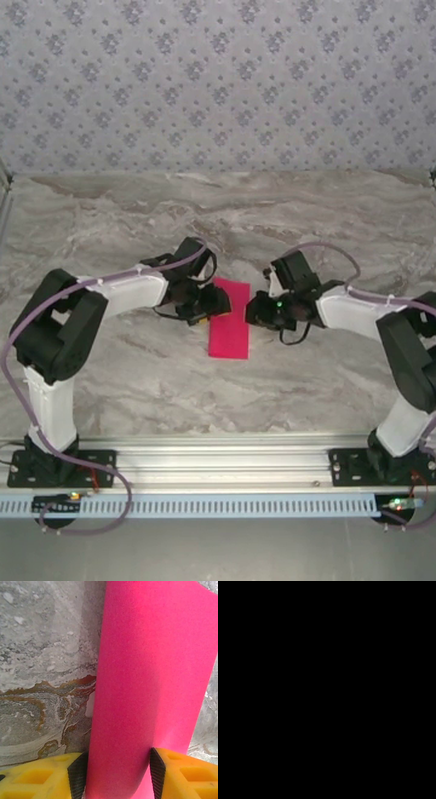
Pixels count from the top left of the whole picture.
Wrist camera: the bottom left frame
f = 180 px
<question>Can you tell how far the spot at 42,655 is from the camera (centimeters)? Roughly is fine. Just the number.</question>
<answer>7</answer>
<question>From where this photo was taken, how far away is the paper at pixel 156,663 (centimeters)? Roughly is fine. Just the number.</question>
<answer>8</answer>
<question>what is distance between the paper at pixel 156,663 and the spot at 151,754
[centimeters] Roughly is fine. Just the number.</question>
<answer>4</answer>
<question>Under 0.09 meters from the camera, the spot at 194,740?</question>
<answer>no</answer>
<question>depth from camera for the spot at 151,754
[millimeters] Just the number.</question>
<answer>87</answer>
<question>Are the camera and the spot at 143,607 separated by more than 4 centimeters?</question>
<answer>yes</answer>
